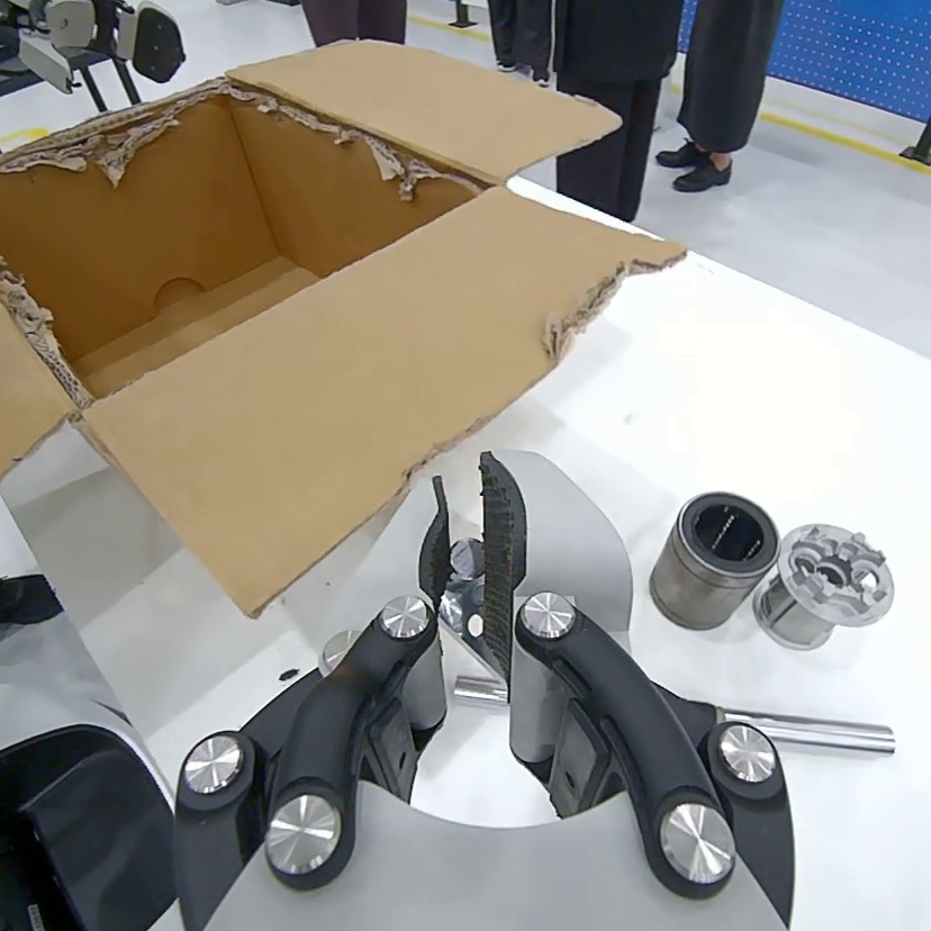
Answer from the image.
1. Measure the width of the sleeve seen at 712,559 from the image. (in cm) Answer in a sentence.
The real-world width of the sleeve seen at 712,559 is close to 4.9 cm.
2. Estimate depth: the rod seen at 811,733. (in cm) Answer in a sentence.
Seen from the camera, the rod seen at 811,733 lies at a depth of 26.3 cm.
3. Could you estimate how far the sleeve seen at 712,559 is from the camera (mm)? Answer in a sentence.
The sleeve seen at 712,559 is at a depth of 256 mm.
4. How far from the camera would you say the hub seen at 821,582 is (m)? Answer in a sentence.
The hub seen at 821,582 lies at roughly 0.260 m from the camera.
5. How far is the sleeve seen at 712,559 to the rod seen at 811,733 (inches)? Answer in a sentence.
Measured point to point, the sleeve seen at 712,559 and the rod seen at 811,733 are 4.2 in apart.
